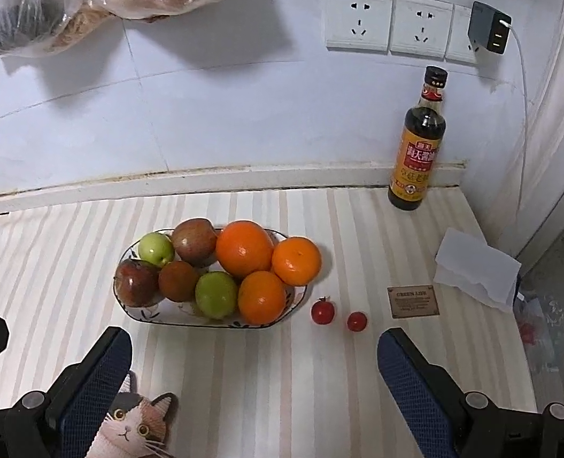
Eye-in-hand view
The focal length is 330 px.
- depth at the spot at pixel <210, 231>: 44 cm
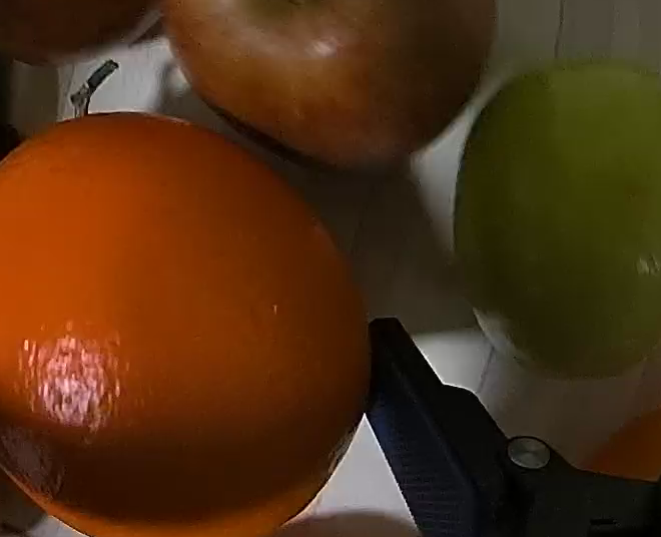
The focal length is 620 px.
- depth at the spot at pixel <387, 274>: 14 cm
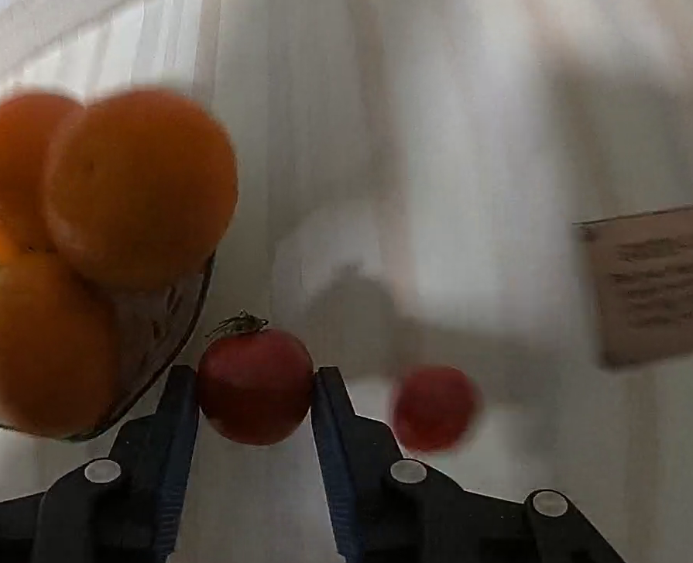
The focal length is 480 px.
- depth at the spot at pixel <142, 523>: 6 cm
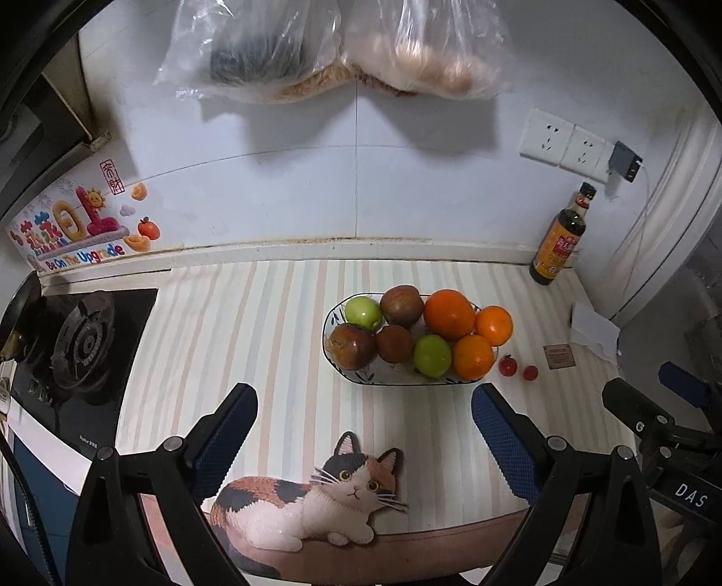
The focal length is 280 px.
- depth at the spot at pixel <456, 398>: 38 cm
